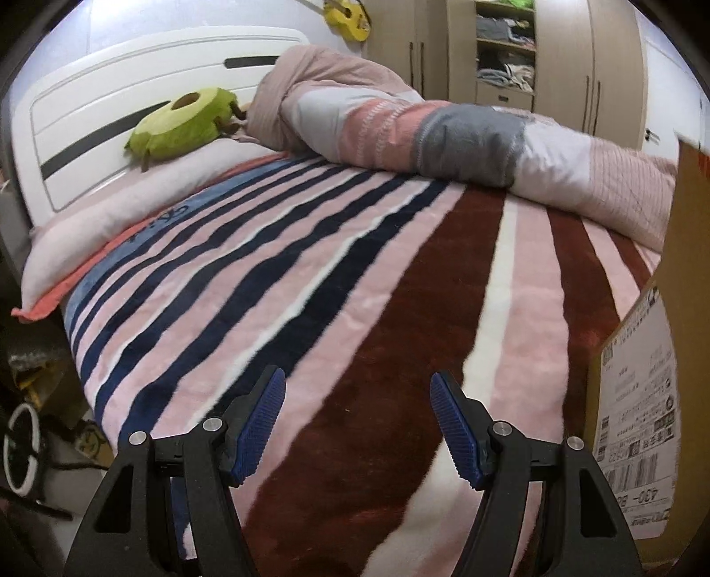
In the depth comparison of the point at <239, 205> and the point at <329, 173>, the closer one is the point at <239, 205>.
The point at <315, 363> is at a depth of 0.186 m.
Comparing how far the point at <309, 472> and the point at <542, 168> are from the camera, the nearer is the point at <309, 472>.
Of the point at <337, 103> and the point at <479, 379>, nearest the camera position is the point at <479, 379>.
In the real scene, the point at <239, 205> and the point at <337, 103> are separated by 0.302 m, point to point.
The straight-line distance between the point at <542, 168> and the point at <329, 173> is 0.405 m.
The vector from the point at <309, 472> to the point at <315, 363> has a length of 0.077 m.
